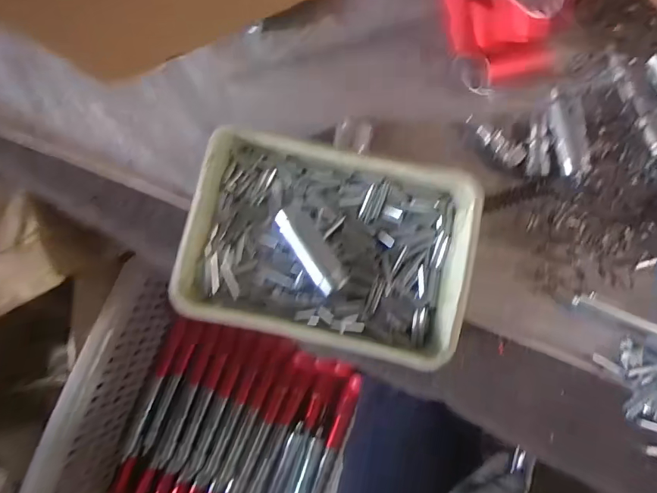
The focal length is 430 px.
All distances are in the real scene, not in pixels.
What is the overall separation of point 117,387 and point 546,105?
75.8 centimetres

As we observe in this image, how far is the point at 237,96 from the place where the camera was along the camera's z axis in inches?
13.87

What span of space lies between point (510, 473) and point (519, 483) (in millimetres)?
11

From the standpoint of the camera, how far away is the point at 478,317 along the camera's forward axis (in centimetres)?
34.6

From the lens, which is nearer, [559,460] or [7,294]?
[559,460]

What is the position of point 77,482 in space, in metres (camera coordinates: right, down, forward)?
(-0.416, 0.392, 0.707)

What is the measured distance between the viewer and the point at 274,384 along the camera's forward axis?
0.822 meters

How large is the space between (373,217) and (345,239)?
0.028 m

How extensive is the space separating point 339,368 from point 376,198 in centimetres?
50.0

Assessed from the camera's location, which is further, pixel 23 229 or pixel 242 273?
pixel 23 229

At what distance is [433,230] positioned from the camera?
33.2cm

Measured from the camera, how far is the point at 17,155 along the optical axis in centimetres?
35.1

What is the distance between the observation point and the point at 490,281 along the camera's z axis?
0.346m

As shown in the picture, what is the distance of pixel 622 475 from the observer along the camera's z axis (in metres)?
0.320

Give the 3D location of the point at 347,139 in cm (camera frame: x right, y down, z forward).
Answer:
(1.4, -8.1, 32.6)

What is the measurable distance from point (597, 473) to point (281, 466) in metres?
0.612

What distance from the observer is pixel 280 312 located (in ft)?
1.029

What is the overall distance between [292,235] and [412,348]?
123 millimetres

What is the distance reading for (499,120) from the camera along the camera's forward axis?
348 mm

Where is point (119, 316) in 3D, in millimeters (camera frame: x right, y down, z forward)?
(-310, 104, 633)
